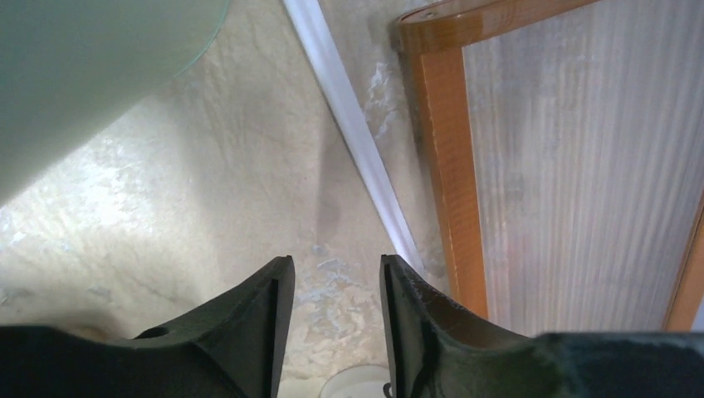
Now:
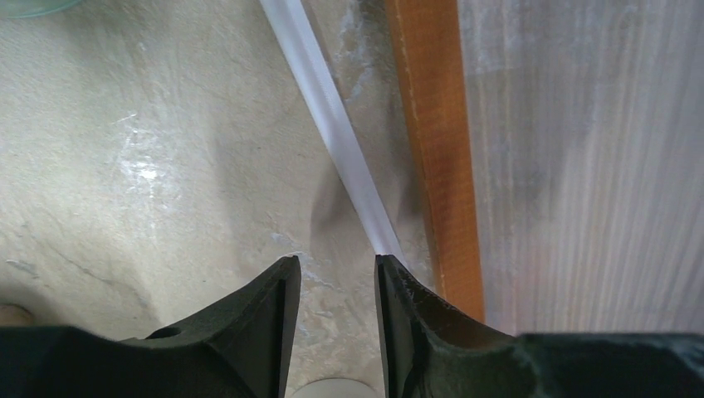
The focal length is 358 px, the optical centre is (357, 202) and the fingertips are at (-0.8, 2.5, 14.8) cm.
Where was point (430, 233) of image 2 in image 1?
[445, 235]
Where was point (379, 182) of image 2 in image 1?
[400, 197]
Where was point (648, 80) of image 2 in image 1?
[597, 107]
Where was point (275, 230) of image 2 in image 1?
[316, 242]
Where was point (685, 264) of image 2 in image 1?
[633, 241]
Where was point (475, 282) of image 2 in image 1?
[479, 271]
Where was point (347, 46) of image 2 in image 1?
[376, 96]
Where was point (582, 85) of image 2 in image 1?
[550, 114]
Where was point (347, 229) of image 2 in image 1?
[374, 236]
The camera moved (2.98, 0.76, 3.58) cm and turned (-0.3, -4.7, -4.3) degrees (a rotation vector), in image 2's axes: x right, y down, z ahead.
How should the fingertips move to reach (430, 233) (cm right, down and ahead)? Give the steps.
Same point in image 1: (445, 235)
Lens distortion: small
Corrected for the turn = (445, 235) rotated by (0.3, 4.7, 4.3) degrees = (474, 242)
Parallax in x = 474 − 430 = 44 px
Pixels from centre = 474 − 357 = 117 px
Depth = (focal length × move right − pixels from centre × move ahead) ÷ parallax = (358 × 2.98 − 117 × 3.58) ÷ 44 = (1066.84 − 418.86) ÷ 44 = 647.98 ÷ 44 = 14.7 cm
Right of the camera = (x − centre x) × depth ÷ focal length = (430 − 357) × 14.7 ÷ 358 = 3.0 cm
Down from the camera = (y − centre y) × depth ÷ focal length = (233 − 202) × 14.7 ÷ 358 = 1.3 cm
Offset = (right, down, depth) − fingertips = (3.0, 1.3, 14.7) − (-0.8, 2.5, 14.8) = (3.8, -1.2, -0.1) cm
Is that point where the fingertips would close? maybe
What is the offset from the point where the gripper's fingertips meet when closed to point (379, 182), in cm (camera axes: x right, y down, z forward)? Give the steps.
Same point in image 1: (400, 197)
Lens distortion: small
Corrected for the turn = (400, 197) rotated by (0.3, 4.7, 4.3) degrees = (430, 199)
Parallax in x = 430 − 379 = 51 px
Pixels from centre = 430 − 357 = 73 px
Depth = (focal length × move right − pixels from centre × move ahead) ÷ parallax = (358 × 2.98 − 73 × 3.58) ÷ 51 = (1066.84 − 261.34) ÷ 51 = 805.5 ÷ 51 = 15.8 cm
Right of the camera = (x − centre x) × depth ÷ focal length = (379 − 357) × 15.8 ÷ 358 = 1.0 cm
Down from the camera = (y − centre y) × depth ÷ focal length = (182 − 202) × 15.8 ÷ 358 = -0.9 cm
Offset = (right, down, depth) − fingertips = (1.0, -0.9, 15.8) − (-0.8, 2.5, 14.8) = (1.8, -3.4, 1.0) cm
Is that point where the fingertips would close? no
